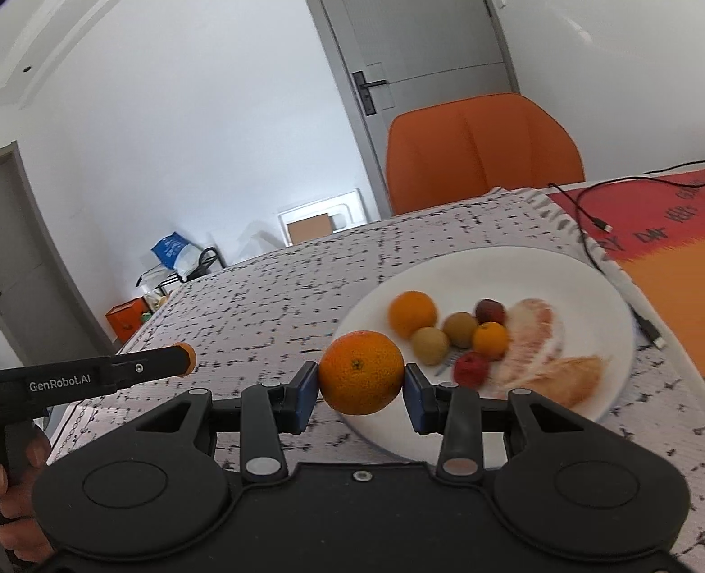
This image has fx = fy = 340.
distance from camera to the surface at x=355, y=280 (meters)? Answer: Roughly 0.382 m from the viewpoint.
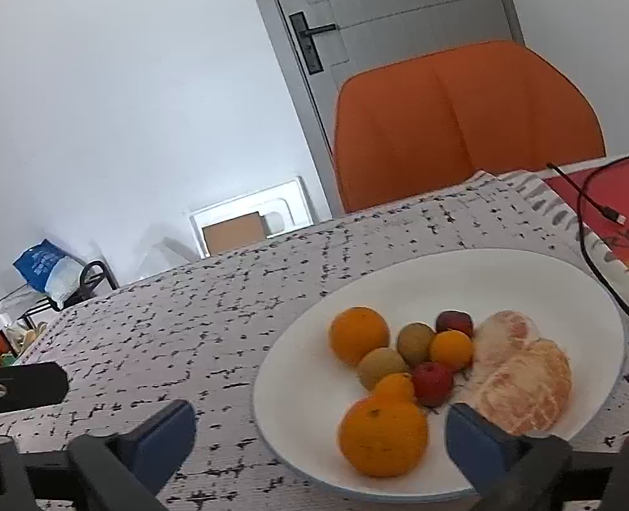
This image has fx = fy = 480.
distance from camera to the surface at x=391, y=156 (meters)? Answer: Roughly 0.768 m from the viewpoint.
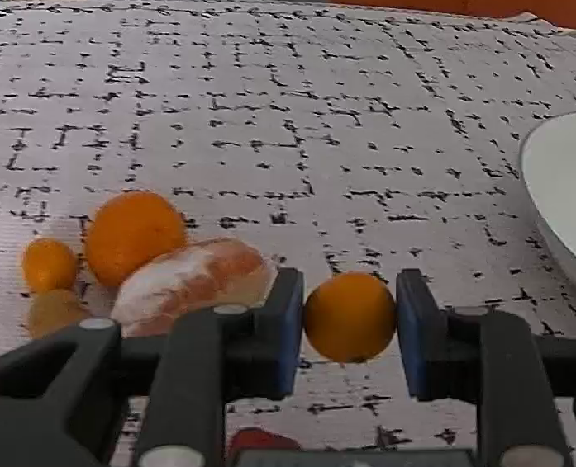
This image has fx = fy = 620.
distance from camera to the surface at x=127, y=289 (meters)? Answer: Roughly 0.217 m from the viewpoint.
